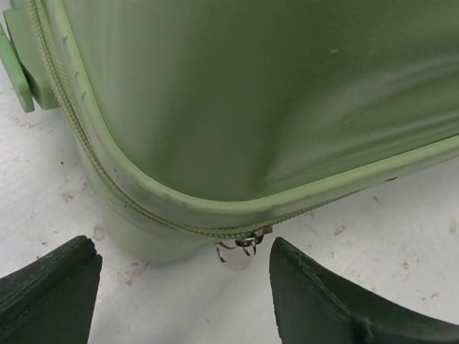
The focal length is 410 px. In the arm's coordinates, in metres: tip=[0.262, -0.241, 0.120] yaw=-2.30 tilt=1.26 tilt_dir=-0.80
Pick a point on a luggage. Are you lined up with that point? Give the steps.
Luggage: pixel (261, 89)
Where the gripper would land if it went straight down: (180, 243)
Error right in the image ~ 0.003 m
Error up in the image ~ 0.013 m
Image right, in the arm's axes = (cos(yaw), sin(yaw)) = (cos(-2.30), sin(-2.30)) = (-0.666, -0.746)
Image up, in the arm's axes = (-sin(yaw), cos(yaw)) = (0.746, -0.666)
Move = error right * image right + error up * image up = 0.003 * (-0.666, -0.746) + 0.013 * (0.746, -0.666) = (0.008, -0.011) m
Goal = tip + move = (0.262, -0.241) + (0.008, -0.011) = (0.270, -0.252) m
Distance to move = sqrt(0.008**2 + (-0.011)**2) = 0.014 m
Lined up (within 0.02 m)? 0.014 < 0.02, so yes
